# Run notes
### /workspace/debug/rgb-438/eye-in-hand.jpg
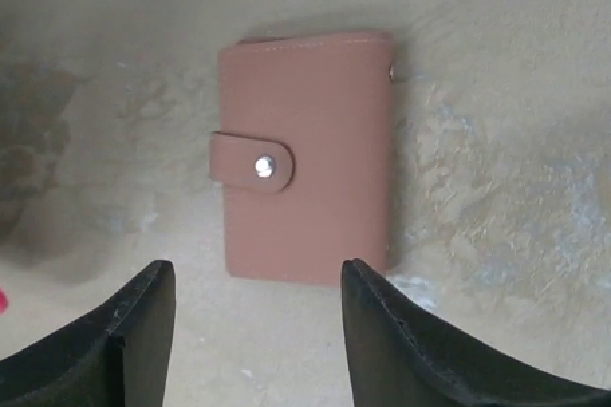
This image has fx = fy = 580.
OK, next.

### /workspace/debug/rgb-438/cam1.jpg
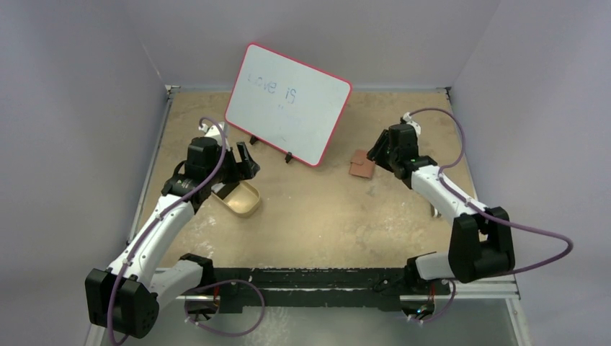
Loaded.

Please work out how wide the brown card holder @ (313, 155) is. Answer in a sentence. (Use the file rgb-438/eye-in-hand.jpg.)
The real-world width of the brown card holder @ (313, 155) is close to 0.08 m.
